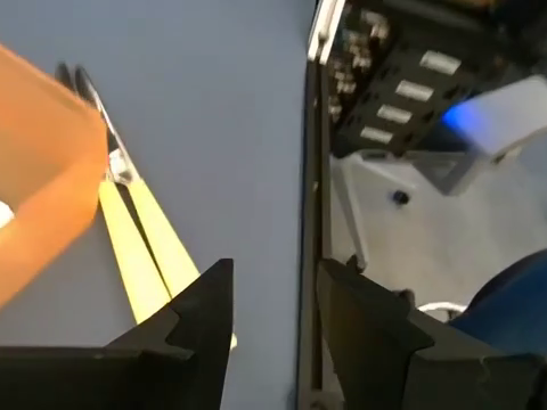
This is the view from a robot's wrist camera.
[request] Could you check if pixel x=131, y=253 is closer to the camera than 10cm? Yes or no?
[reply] no
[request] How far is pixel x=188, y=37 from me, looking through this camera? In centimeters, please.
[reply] 30.7cm from the camera.
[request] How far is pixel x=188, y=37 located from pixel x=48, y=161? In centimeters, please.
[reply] 16.6cm
